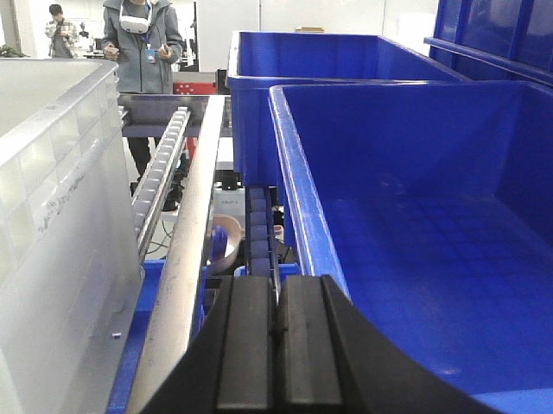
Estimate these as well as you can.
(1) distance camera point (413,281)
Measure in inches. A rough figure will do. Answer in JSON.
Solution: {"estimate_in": 18}
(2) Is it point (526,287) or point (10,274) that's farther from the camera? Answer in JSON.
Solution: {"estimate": "point (526,287)"}
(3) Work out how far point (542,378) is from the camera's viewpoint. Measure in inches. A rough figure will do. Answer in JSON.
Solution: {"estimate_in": 14}
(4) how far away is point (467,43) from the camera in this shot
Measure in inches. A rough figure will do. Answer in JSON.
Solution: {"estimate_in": 32}
